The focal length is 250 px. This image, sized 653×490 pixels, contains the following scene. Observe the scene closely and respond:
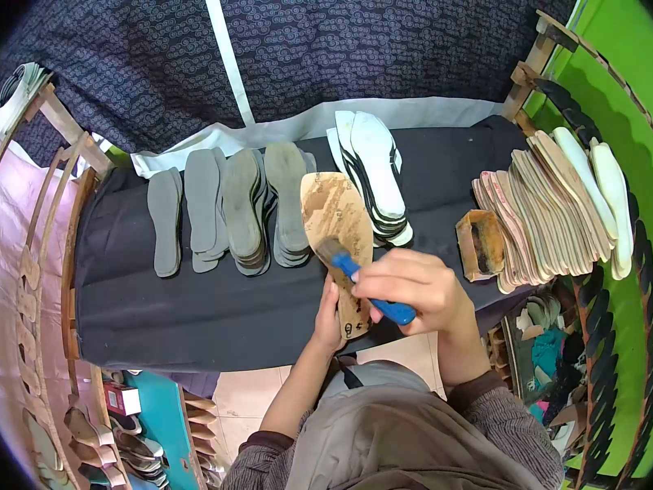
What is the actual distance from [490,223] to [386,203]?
0.747 feet

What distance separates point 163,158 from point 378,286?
0.72m

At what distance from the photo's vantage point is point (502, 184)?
39.5cm

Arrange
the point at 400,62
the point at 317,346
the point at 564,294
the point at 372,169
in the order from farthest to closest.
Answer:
the point at 564,294 > the point at 400,62 > the point at 372,169 > the point at 317,346

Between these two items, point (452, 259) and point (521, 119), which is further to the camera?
point (521, 119)

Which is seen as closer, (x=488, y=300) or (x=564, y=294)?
(x=488, y=300)

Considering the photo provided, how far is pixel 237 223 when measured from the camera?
1.306 feet

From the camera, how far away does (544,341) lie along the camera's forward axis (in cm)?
57.1

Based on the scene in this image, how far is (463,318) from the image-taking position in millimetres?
220

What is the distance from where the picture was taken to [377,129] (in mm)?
468

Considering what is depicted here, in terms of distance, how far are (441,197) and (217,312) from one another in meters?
0.53

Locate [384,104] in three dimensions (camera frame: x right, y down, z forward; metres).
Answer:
(0.184, -0.459, 0.716)

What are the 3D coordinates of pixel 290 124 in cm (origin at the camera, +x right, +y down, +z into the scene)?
(-10.8, -35.4, 67.7)

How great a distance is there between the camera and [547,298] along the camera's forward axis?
0.60 metres

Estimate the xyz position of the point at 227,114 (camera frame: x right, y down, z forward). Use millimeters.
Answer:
(-266, -343, 565)

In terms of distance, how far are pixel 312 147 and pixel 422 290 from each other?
44.4cm

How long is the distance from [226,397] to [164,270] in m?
1.10

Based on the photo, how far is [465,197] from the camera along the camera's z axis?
0.51 meters

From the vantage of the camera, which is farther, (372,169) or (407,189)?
(407,189)

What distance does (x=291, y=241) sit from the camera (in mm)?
416

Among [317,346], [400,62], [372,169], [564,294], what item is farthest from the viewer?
[564,294]

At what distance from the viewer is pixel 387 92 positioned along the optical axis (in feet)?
2.10

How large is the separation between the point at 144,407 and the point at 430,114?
4.718ft
